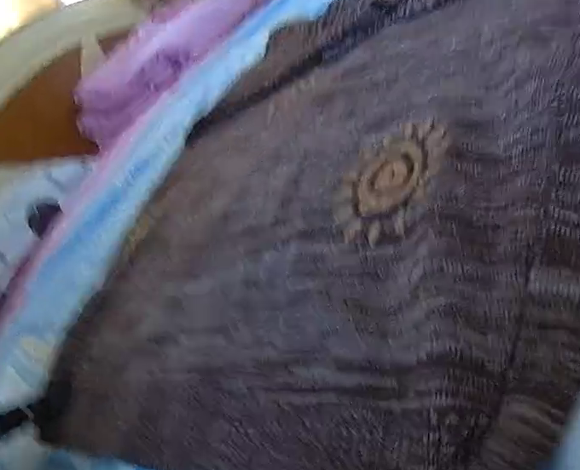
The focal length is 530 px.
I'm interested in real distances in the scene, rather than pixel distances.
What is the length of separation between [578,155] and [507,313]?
2.37 inches

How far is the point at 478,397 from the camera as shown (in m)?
0.121

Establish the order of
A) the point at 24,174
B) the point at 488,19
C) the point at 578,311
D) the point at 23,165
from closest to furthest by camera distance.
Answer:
the point at 578,311 < the point at 488,19 < the point at 24,174 < the point at 23,165

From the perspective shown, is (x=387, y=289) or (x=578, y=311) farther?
(x=387, y=289)

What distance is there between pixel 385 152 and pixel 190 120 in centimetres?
51.0

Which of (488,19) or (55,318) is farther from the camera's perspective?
(55,318)

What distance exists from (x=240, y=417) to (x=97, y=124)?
1.437m

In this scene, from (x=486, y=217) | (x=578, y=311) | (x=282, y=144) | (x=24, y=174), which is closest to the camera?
(x=578, y=311)

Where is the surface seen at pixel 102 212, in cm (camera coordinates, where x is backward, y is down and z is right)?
(-69.7, -4.5, -25.9)

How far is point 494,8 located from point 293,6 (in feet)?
2.227

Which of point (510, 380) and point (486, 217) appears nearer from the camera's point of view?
point (510, 380)

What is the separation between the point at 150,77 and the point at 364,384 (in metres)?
1.304

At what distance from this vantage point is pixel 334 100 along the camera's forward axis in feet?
1.017

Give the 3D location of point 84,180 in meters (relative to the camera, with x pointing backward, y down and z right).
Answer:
(-1.092, -0.142, -0.452)

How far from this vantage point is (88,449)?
292 mm

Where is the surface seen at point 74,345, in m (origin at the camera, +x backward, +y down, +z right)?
(-0.400, 0.075, -0.179)

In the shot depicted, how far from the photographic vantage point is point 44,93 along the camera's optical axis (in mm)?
1415

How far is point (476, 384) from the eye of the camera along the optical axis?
0.124m

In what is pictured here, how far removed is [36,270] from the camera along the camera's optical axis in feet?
2.941

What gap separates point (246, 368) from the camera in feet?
0.668

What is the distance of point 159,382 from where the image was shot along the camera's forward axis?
0.252 meters

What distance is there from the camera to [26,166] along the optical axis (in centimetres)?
134.5

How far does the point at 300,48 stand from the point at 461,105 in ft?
1.164
